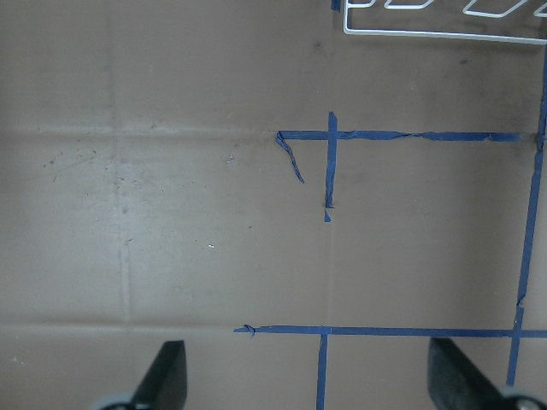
<question>How far does the camera sit from the surface at 122,277?
[a] 49.2 cm
[b] 25.8 cm
[c] 13.5 cm
[d] 93.8 cm</question>
<answer>[a] 49.2 cm</answer>
<question>Give me the range from the camera to the surface at 316,303.
[a] 49.2 cm
[b] 30.9 cm
[c] 78.5 cm</question>
<answer>[a] 49.2 cm</answer>
<question>I'd like the distance from the camera to the surface at 419,116.
[a] 80.5 cm
[b] 25.5 cm
[c] 45.3 cm</question>
<answer>[c] 45.3 cm</answer>
